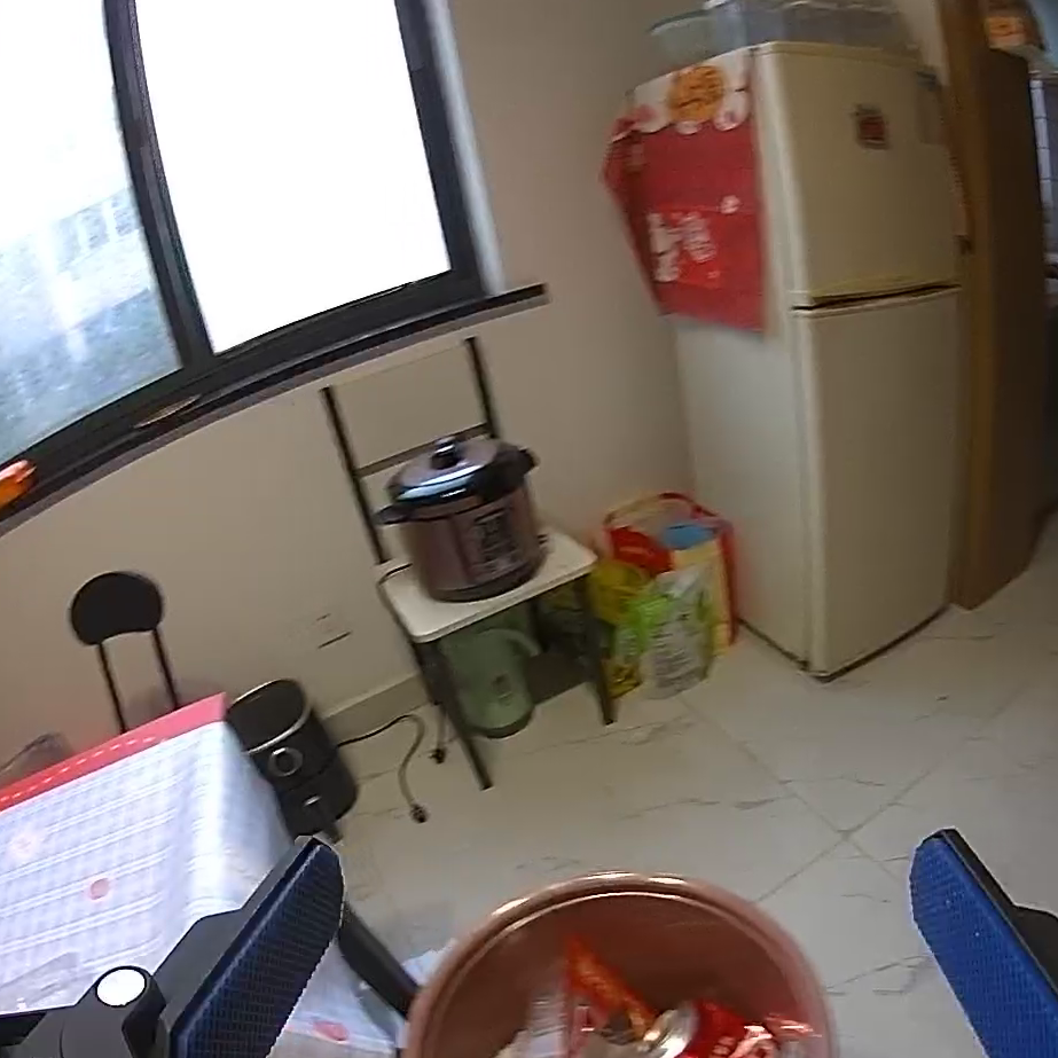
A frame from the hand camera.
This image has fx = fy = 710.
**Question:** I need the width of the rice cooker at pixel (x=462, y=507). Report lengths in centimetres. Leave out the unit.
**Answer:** 27.0

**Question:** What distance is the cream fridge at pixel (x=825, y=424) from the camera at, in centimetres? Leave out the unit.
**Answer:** 123.4

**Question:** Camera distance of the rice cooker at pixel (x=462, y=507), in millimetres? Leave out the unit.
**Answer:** 1186

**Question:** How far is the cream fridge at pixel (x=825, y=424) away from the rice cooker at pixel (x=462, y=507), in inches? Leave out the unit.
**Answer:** 26.7

